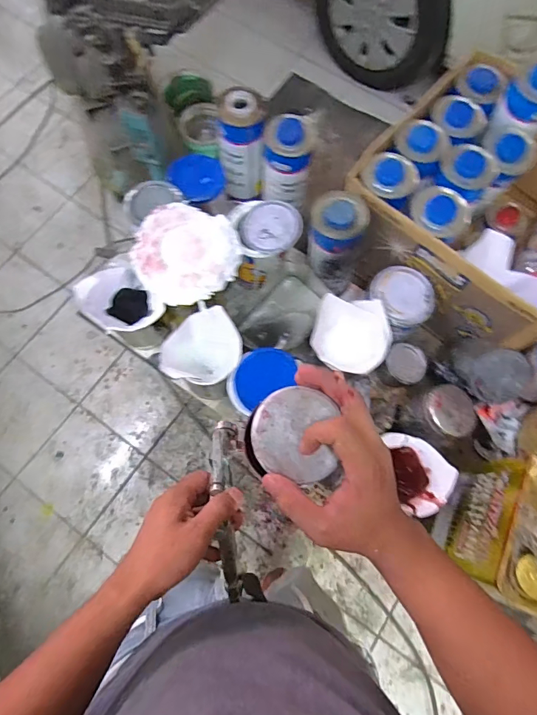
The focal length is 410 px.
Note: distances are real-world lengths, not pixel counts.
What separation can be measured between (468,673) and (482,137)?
0.743 meters

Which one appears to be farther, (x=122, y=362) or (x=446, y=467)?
(x=122, y=362)

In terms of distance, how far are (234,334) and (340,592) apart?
3.510ft

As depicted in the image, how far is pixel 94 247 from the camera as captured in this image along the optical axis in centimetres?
168.4

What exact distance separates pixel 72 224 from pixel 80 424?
0.864 meters

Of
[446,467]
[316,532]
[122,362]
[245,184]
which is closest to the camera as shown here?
[316,532]

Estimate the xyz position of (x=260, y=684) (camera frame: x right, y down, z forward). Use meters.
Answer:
(-0.005, 0.226, 0.284)

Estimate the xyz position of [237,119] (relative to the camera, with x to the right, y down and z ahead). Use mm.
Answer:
(-51, -395, 684)

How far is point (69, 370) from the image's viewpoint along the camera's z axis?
5.020ft

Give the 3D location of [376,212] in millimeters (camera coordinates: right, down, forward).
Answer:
(166, -223, 631)

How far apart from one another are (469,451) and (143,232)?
2.178ft

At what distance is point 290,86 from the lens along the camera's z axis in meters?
0.953

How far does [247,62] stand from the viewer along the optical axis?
235.9cm

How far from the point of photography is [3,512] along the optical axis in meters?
1.360

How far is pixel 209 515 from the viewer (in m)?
0.369

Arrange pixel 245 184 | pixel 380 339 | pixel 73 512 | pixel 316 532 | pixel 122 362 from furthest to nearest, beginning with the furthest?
1. pixel 122 362
2. pixel 73 512
3. pixel 245 184
4. pixel 380 339
5. pixel 316 532

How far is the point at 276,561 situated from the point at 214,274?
103.3 cm

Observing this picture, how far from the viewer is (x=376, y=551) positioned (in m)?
0.328

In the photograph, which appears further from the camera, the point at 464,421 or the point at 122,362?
the point at 122,362

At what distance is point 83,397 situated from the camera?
4.954 feet

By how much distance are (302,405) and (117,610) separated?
0.221 m

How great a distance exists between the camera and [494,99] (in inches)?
27.45

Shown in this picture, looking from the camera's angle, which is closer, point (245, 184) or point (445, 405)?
point (445, 405)
